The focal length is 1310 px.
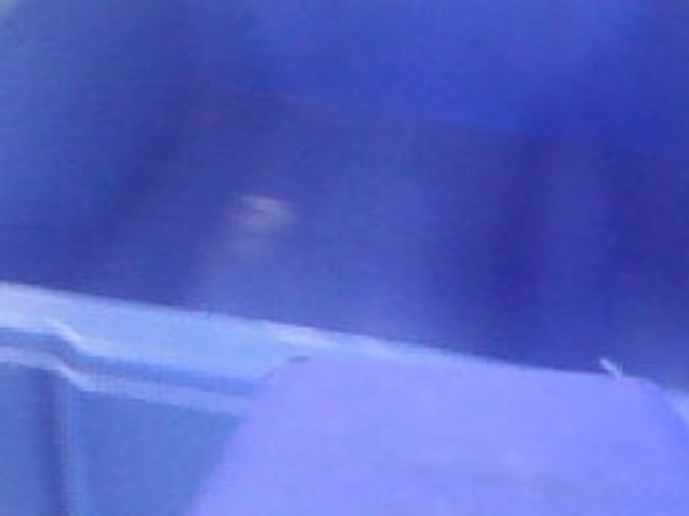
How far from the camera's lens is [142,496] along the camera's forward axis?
0.423 metres

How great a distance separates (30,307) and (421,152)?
44.8 cm

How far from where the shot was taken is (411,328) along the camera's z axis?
67.7 cm

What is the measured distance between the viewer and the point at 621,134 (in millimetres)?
813

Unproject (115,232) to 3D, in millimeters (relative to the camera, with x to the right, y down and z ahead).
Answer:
(-119, -13, 709)

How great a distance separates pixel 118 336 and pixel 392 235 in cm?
36.2

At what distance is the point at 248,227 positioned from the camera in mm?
740

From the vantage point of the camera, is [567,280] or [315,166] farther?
[315,166]

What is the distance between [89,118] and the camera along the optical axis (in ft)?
2.224

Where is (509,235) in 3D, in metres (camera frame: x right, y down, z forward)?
(0.094, -0.013, 0.746)

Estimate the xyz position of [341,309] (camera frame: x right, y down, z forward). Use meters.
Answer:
(-0.001, 0.027, 0.685)

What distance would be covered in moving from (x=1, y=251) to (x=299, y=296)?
0.167 m

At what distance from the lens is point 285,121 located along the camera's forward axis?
2.767 feet

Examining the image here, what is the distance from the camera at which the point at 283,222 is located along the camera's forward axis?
74.7 centimetres

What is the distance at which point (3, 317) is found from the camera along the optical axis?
405mm

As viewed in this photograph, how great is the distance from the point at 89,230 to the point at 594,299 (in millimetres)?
265

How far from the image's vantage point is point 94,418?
40.9 centimetres

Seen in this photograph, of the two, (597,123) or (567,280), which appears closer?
(567,280)

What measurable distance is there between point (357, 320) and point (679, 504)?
59.5 cm

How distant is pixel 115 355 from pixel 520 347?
1.054ft
